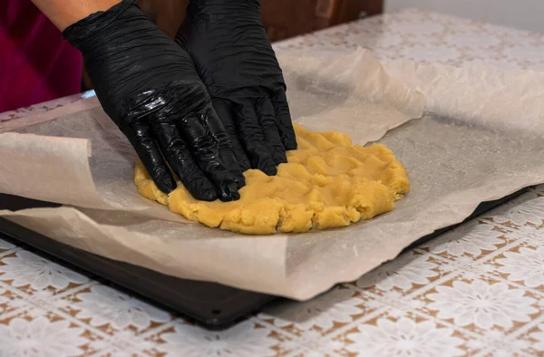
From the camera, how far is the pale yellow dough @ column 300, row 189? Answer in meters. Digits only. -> 1.038
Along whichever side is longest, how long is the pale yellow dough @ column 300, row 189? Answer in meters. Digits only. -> 0.240
